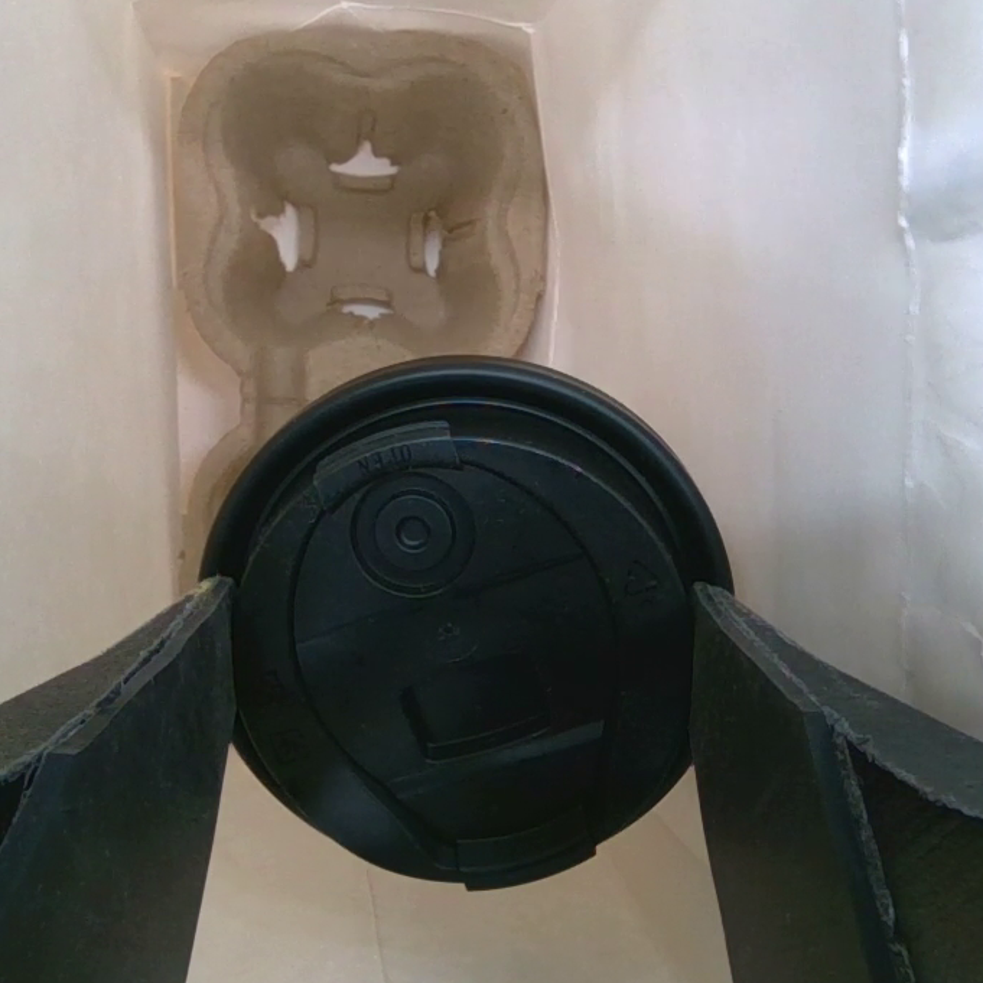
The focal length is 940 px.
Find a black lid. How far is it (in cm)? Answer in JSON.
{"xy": [468, 543], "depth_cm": 13.7}
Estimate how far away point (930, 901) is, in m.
0.071
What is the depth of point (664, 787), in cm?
14.1
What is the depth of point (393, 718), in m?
0.141
